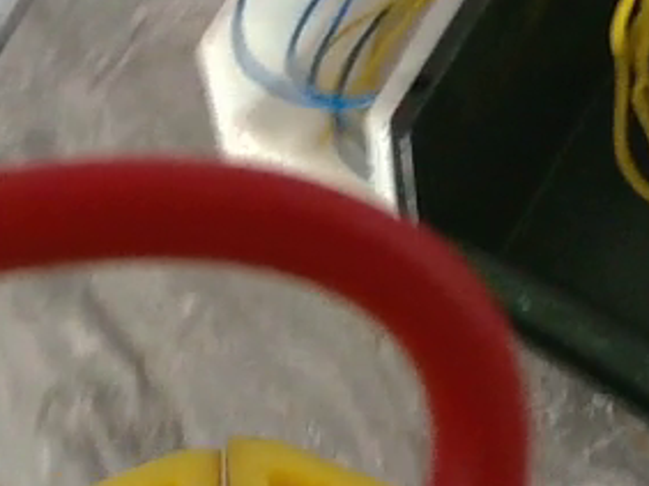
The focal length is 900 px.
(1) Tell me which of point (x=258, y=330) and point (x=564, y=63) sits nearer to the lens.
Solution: point (x=564, y=63)
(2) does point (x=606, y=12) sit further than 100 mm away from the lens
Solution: yep
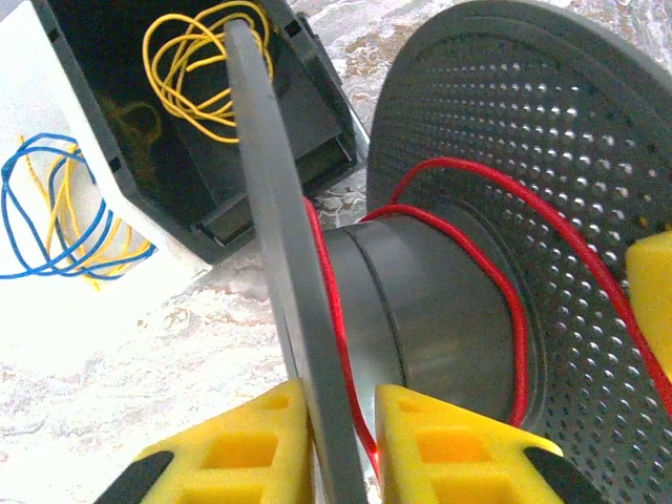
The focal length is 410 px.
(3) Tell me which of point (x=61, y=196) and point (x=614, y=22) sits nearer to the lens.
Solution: point (x=614, y=22)
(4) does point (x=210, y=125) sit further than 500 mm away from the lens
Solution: nope
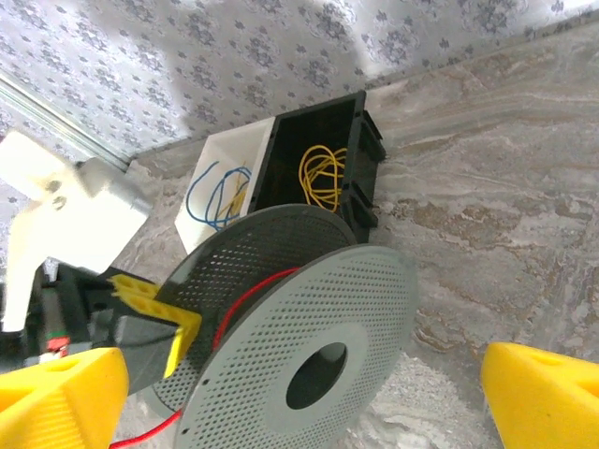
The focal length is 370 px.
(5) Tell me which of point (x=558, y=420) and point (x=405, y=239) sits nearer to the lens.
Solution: point (x=558, y=420)
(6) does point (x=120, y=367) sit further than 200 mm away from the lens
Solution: nope
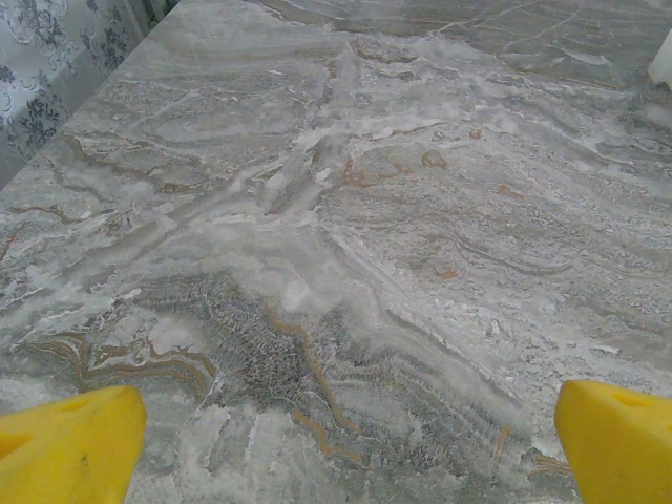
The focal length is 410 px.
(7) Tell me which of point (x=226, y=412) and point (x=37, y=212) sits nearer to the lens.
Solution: point (x=226, y=412)
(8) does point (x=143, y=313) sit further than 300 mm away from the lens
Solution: nope
